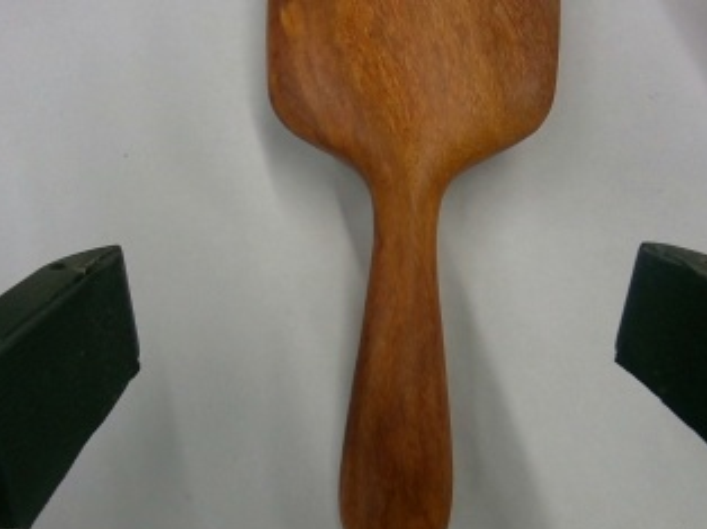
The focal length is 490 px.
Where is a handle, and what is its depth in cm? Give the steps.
Location: (397, 451)
Opposite edges: (356, 366), (444, 366)
Apparent size = 444 − 356 = 88 px
True size ≈ 2.3 cm
Distance = focal length × true size / apparent size = 490 × 2.3 / 88 = 12.8 cm
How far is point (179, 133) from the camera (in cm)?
16.9
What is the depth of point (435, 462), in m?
0.13
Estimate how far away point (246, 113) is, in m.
0.17
